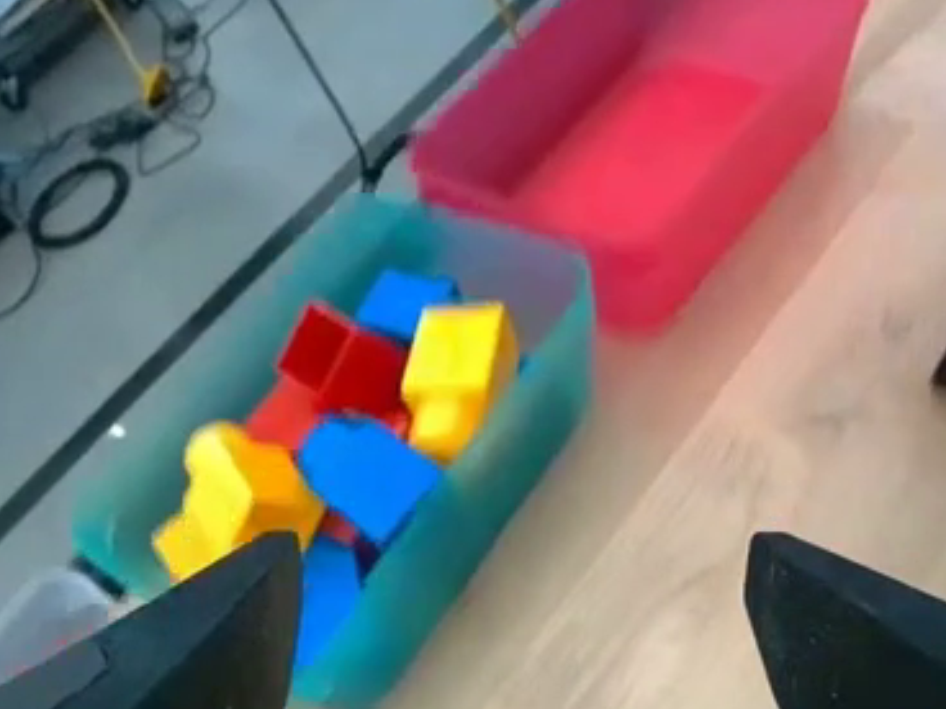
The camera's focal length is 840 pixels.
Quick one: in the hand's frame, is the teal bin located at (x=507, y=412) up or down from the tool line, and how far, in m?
down: 0.032 m

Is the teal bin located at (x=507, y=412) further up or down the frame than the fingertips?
up

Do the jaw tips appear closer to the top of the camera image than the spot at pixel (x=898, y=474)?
no

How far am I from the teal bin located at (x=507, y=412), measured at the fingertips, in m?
0.171 m

